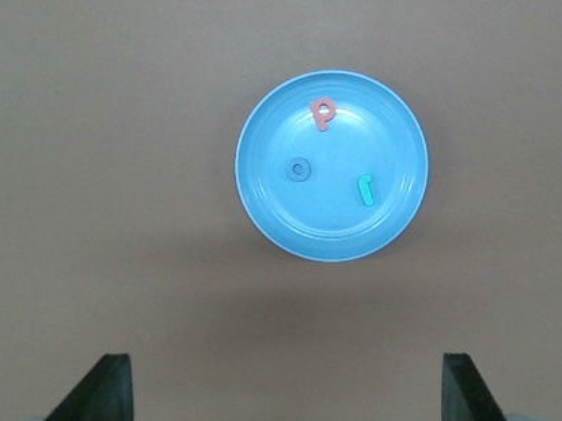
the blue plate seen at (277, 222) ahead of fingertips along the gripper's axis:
386 mm
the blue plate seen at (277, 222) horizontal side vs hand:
Left
